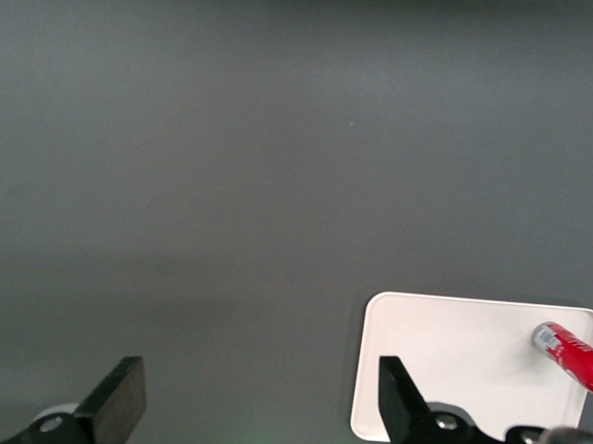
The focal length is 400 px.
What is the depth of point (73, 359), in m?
0.64
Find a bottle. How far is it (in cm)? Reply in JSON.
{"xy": [570, 355], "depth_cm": 55.2}
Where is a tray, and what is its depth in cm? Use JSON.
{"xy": [442, 362], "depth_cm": 63.9}
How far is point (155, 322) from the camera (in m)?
0.63
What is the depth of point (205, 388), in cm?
65.3
